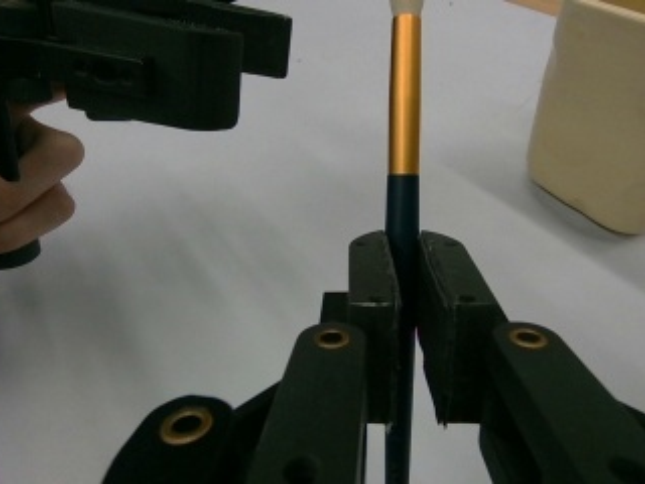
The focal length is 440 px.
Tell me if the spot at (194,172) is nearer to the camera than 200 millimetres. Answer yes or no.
No.
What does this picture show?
It shows a paintbrush held upright between two black gripper jaws, with a cream container on one side and a hand holding a black device on the other.
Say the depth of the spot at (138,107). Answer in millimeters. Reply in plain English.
Roughly 107 millimetres.
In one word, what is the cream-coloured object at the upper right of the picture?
Container
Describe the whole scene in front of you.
My black gripper jaws are closed around a paintbrush with a dark handle and a gold-coloured ferrule, above a pale surface. A cream-coloured container stands at the upper right. At the upper left, a hand is holding another black device.
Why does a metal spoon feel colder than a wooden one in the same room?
Metal conducts heat away from your skin faster than wood does.
